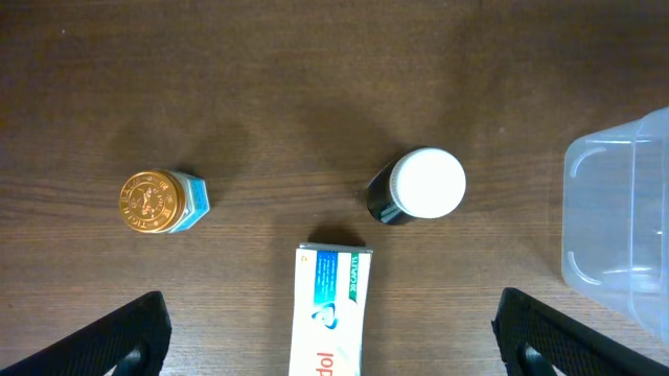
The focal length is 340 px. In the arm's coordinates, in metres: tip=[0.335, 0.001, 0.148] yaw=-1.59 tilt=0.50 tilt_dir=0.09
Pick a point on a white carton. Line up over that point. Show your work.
White carton: at (330, 265)
Spot straight below the gripper: (345, 247)
Offset right in the image ≈ -0.010 m
Offset up in the image ≈ -0.011 m
Image right, in the arm's axes = (cos(yaw), sin(yaw)) = (cos(-1.59), sin(-1.59)) = (-0.019, -1.000)
Image up, in the arm's axes = (-sin(yaw), cos(yaw)) = (1.000, -0.019)
Move = offset right × image right + offset up × image up = -0.010 × (-0.019, -1.000) + (-0.011) × (1.000, -0.019) = (-0.011, 0.010) m
Target = tip + move = (0.335, 0.001) + (-0.011, 0.010) = (0.324, 0.011) m
Length of the move = √((-0.011)² + 0.010²) = 0.015 m
Already lined up (within 0.02 m)? 0.015 < 0.02, so yes
